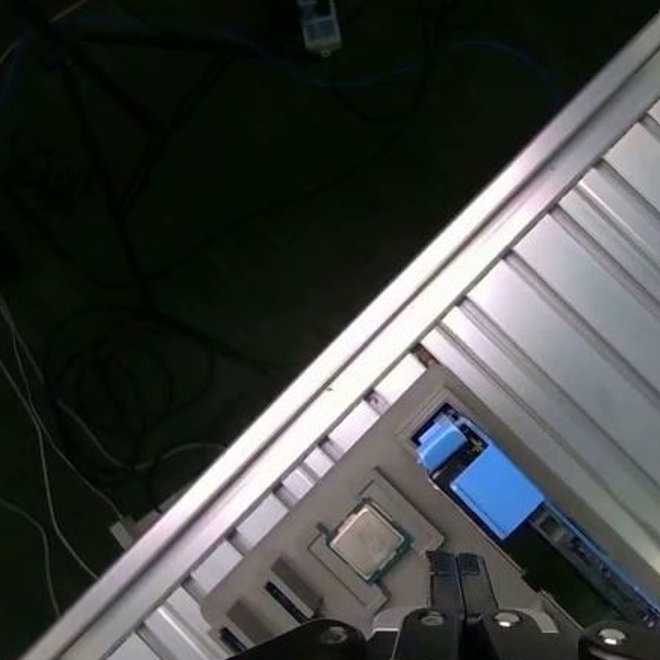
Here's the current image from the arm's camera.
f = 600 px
Operator: How wide is the processor chip where the fingers would close on it, in metres? Tell me briefly.
Robot: The real width of the processor chip is roughly 0.036 m.
Operator: what is distance of the processor chip to the camera
Report lengths in metres. Tell me briefly.
Robot: From the viewpoint of this photo, the processor chip is 0.341 m away.
